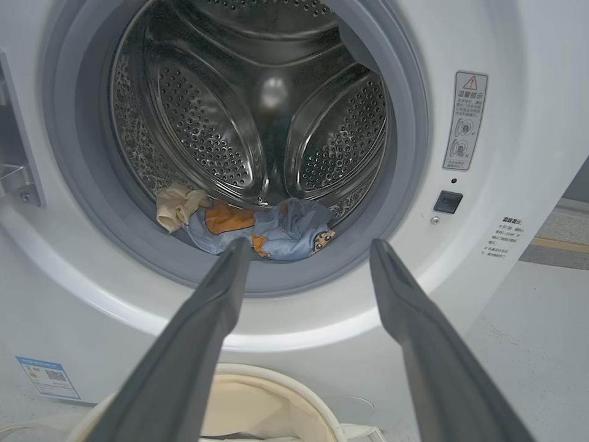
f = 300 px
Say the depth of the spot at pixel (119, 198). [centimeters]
33.8 centimeters

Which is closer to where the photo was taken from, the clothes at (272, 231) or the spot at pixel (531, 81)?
the spot at pixel (531, 81)

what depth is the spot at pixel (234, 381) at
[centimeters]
40.5 centimeters

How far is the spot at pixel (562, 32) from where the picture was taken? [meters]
0.191 meters

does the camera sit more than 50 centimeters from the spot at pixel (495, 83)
no

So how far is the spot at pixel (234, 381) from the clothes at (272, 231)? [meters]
0.203 meters

